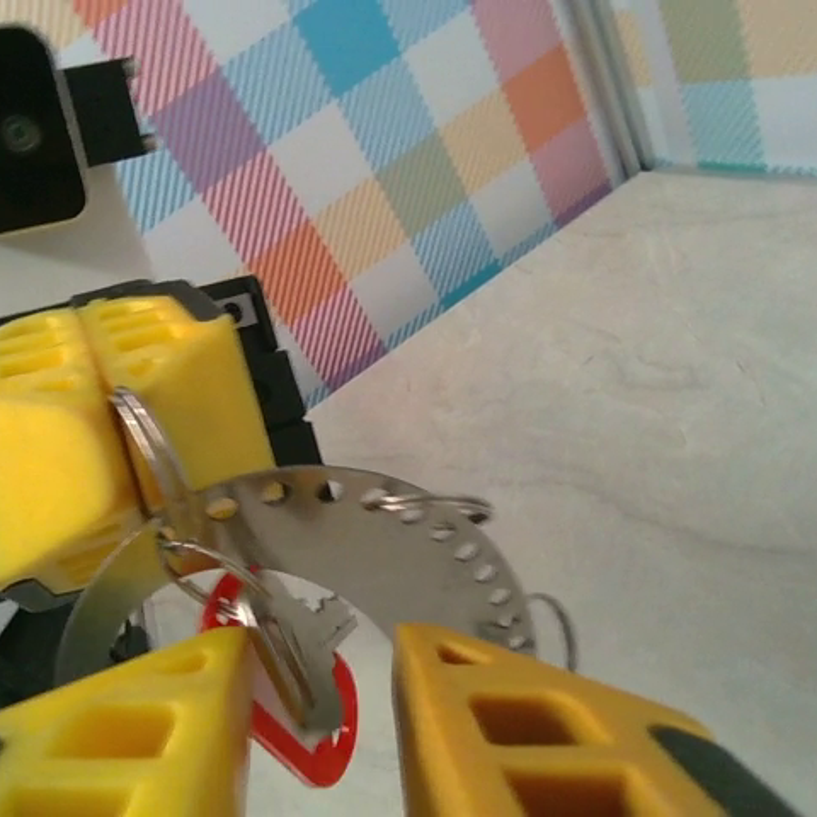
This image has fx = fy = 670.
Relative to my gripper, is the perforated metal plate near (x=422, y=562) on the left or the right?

right

